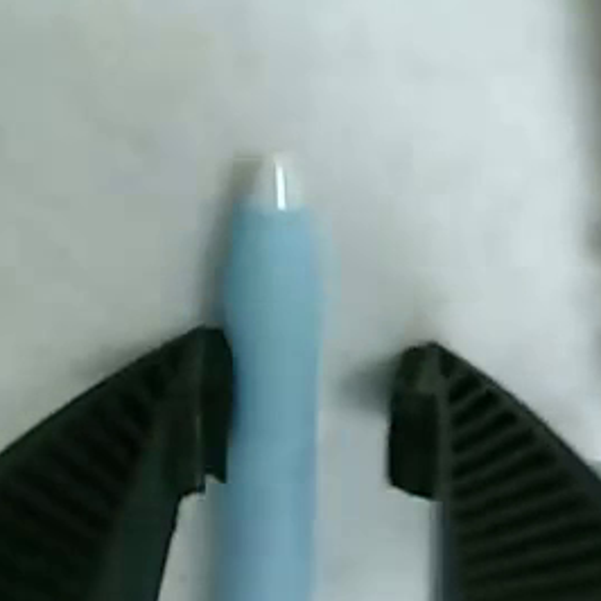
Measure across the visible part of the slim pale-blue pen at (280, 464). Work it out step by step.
True size ≈ 1.2 cm
Opposite edges: (226, 463), (314, 466)
Apparent size = √((314 − 226)² + (466 − 463)²) = 88 px
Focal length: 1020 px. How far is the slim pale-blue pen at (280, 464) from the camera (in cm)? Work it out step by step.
Distance = focal length × true size / apparent size = 1020 × 1.2 / 88 = 13.9 cm
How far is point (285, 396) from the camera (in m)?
0.131
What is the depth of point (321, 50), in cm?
11.8
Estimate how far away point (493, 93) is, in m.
0.122
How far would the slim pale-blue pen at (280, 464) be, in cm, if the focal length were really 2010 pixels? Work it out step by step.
Distance = focal length × true size / apparent size = 2010 × 1.2 / 88 = 27.4 cm
